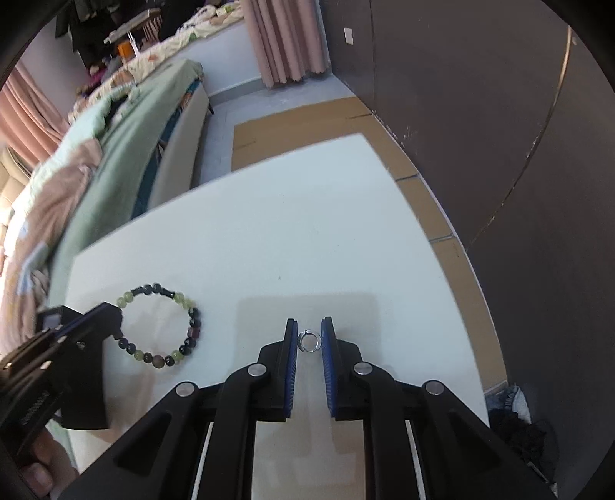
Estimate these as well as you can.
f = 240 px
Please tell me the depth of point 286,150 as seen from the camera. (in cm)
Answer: 89.8 cm
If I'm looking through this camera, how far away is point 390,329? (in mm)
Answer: 131 mm
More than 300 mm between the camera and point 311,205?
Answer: No
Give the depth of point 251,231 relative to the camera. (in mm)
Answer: 182 mm
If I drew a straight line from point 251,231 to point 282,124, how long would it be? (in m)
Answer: 1.046 m
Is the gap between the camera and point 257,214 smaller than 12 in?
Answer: Yes
